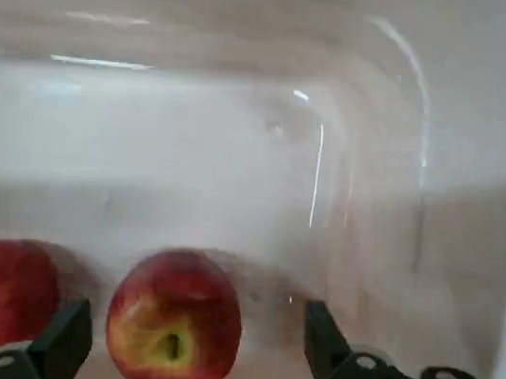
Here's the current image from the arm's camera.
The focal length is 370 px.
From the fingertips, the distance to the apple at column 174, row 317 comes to 32 millimetres.
